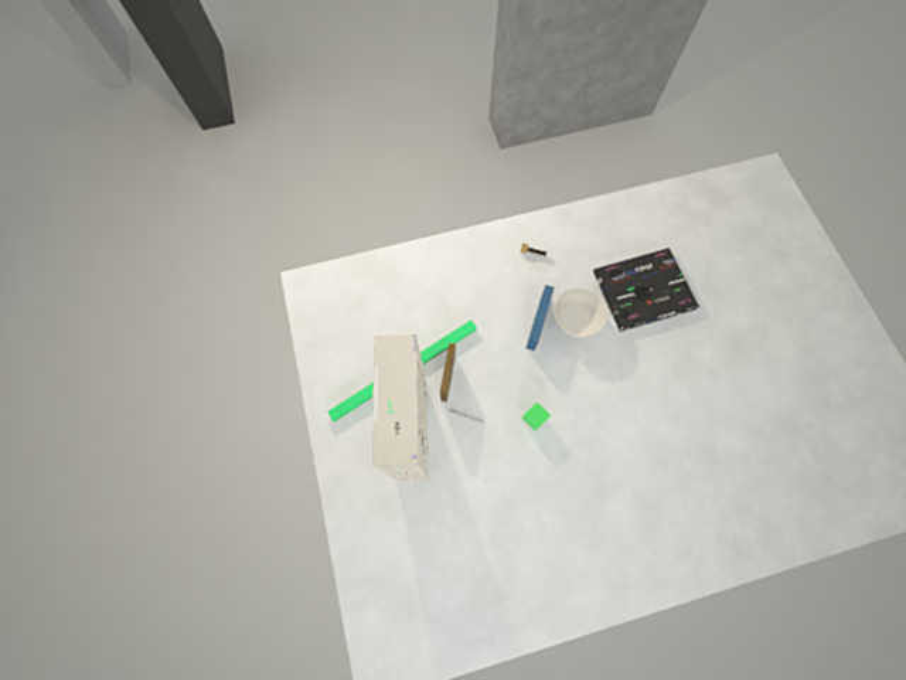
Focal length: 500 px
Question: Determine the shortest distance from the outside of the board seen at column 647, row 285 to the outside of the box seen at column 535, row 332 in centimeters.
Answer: 9.6 cm

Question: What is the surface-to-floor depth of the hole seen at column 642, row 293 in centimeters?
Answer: 1.2 cm

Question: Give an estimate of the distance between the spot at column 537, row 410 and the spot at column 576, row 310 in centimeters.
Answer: 20.6 cm

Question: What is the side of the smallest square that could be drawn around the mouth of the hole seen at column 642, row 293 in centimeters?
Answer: 3.2 cm

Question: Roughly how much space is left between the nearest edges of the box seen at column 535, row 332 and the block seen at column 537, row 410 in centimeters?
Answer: 9.7 cm

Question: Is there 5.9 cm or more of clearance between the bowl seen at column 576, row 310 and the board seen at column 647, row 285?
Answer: no

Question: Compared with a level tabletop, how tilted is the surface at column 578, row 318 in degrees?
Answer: 0°

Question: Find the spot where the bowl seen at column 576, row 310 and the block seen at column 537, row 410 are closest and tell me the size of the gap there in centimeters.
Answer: 13.0 cm

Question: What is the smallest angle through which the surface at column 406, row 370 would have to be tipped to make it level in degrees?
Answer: 0°

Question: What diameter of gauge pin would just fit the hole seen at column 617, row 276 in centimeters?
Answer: 3.1 cm

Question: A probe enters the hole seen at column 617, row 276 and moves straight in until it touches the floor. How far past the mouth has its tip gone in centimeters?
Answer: 0.8 cm

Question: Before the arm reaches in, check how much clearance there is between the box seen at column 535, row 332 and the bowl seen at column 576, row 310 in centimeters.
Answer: 0.8 cm

